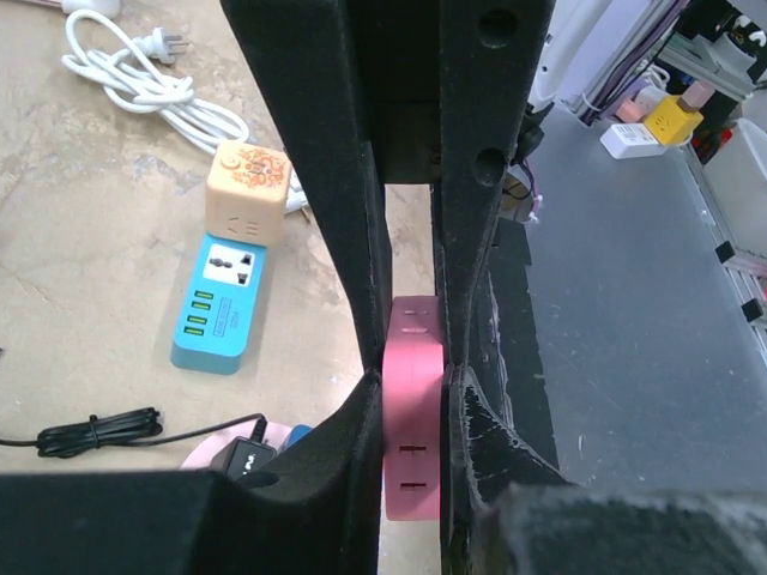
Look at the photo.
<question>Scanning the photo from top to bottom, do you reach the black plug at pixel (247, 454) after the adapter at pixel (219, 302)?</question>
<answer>yes</answer>
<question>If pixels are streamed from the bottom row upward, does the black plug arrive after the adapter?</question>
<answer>no</answer>
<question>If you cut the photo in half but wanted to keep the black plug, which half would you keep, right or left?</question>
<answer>left</answer>
